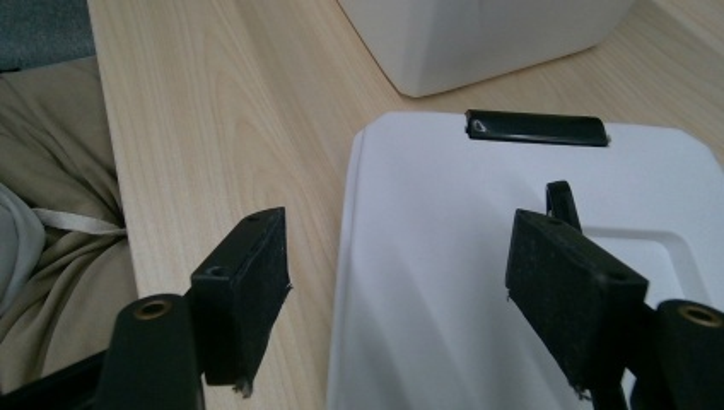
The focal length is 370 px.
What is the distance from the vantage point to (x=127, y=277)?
0.268 meters

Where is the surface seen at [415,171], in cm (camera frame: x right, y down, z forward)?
(2.5, -1.5, 17.0)

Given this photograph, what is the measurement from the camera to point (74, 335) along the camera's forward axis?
0.778 ft

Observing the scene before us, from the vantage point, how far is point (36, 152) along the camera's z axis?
0.960ft

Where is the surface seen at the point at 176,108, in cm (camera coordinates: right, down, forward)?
(-11.0, -5.7, 21.9)

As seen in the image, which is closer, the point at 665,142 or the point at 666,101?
the point at 665,142

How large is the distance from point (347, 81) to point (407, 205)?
4.35 inches

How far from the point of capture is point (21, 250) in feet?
0.826

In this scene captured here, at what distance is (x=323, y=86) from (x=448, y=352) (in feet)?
0.556

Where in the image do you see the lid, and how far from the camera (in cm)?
(444,257), 15.0 cm

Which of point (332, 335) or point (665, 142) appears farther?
point (665, 142)

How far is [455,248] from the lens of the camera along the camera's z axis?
0.152m

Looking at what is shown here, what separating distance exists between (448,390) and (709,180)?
0.519ft

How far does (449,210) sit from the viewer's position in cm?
16.0

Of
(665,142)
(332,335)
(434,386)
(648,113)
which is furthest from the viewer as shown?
(648,113)

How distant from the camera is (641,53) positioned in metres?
0.256

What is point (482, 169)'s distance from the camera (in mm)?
170

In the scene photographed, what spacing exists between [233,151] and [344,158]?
6.2 cm
